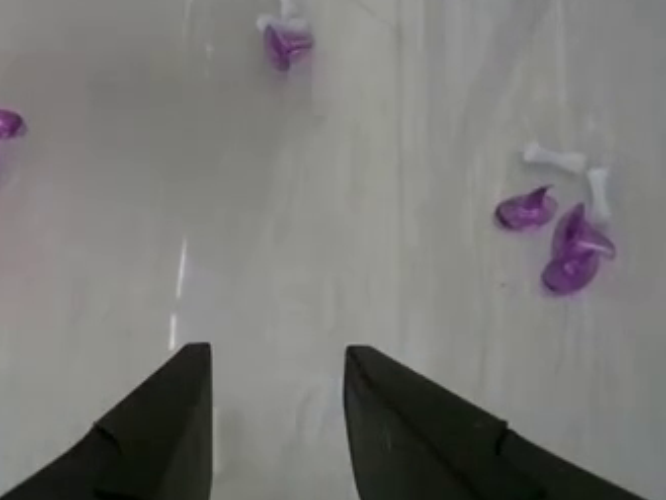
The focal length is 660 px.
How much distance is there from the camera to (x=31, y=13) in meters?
0.31

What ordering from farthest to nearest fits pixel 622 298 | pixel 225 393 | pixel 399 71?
pixel 399 71, pixel 622 298, pixel 225 393

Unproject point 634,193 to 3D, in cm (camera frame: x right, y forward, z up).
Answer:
(12.0, 29.0, 2.3)

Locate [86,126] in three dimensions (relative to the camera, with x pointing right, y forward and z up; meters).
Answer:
(-0.113, 0.287, 0.057)

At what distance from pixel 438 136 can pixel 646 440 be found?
140 millimetres

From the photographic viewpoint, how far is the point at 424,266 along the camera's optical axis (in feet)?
0.89

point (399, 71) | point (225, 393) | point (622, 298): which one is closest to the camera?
point (225, 393)

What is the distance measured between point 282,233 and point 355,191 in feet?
0.12

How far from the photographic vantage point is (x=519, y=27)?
31.9cm

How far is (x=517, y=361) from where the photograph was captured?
261mm

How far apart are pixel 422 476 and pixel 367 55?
25.8 centimetres

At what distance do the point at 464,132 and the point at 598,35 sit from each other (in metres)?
0.08

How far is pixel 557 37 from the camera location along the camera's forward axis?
0.32 metres

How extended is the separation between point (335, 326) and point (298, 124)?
0.305ft

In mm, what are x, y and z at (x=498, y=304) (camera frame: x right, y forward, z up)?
(63, 268, -21)

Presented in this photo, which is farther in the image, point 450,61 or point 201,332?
point 450,61

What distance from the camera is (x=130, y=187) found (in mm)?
277

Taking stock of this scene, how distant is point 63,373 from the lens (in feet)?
0.81

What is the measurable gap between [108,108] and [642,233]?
23.2 centimetres

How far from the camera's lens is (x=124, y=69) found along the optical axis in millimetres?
299

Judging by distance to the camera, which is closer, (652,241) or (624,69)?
(652,241)

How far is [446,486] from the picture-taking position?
0.07 meters

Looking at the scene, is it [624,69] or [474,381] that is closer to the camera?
[474,381]
